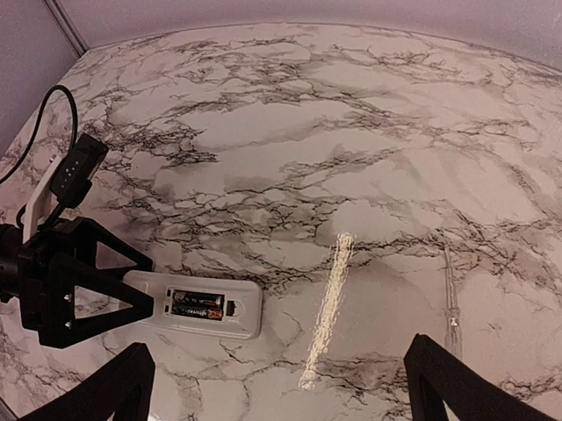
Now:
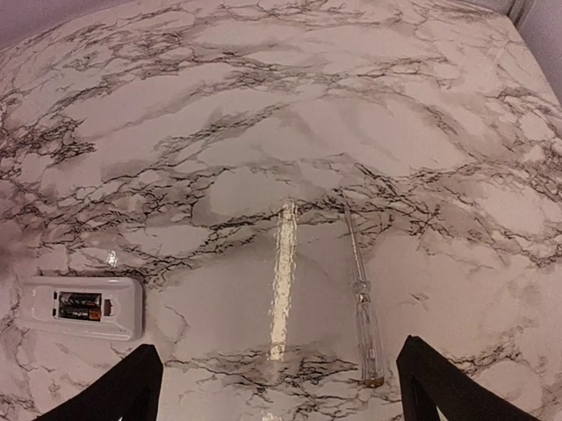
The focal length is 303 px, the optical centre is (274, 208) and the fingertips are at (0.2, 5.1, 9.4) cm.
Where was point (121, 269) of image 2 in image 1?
[241, 274]
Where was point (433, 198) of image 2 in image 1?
[512, 246]
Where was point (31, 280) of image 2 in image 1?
[141, 275]
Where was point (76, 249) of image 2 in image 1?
[193, 249]
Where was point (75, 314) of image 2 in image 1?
[191, 312]
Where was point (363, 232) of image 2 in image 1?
[457, 268]
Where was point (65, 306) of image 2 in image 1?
[179, 304]
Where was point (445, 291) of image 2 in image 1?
[514, 324]
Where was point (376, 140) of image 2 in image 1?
[470, 191]
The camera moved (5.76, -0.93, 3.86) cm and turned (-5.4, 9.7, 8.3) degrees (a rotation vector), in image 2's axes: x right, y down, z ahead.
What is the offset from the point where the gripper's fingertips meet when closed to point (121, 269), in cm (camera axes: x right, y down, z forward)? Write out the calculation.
Match in image 1: (241, 274)
Lens distortion: too large to triangulate
Depth by eye ≈ 22.1 cm
Right of the camera ≈ -12.4 cm
Down from the camera ≈ 5.0 cm
From the fingertips = (right, down, depth) - fingertips = (-12.4, 5.0, 22.1) - (0.2, 5.1, 9.4) = (-12.6, -0.1, 12.7) cm
Is that point where the fingertips would close? no
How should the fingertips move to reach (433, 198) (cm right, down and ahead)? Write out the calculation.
Match in image 1: (512, 246)
Lens distortion: too large to triangulate
Depth by eye ≈ 22.3 cm
Right of the camera ≈ 12.9 cm
Down from the camera ≈ -0.8 cm
From the fingertips = (right, down, depth) - fingertips = (12.9, -0.8, 22.3) - (0.2, 5.1, 9.4) = (12.7, -5.9, 12.9) cm
Is that point where the fingertips would close? no
